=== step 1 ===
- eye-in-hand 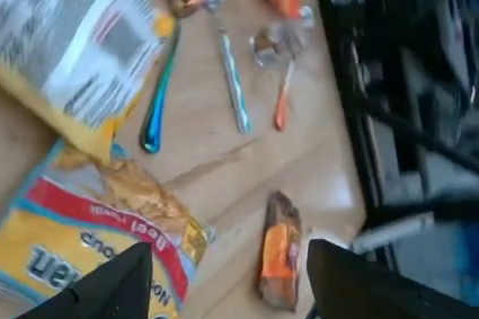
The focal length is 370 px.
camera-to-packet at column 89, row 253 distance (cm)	19.6
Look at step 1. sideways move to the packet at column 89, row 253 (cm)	left: 6.6
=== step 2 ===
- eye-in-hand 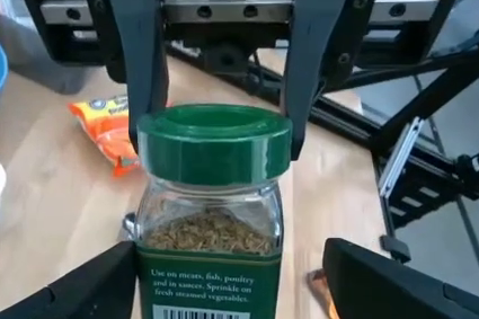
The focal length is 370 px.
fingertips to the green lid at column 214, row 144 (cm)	left: 0.5 / up: 3.6 / back: 1.4
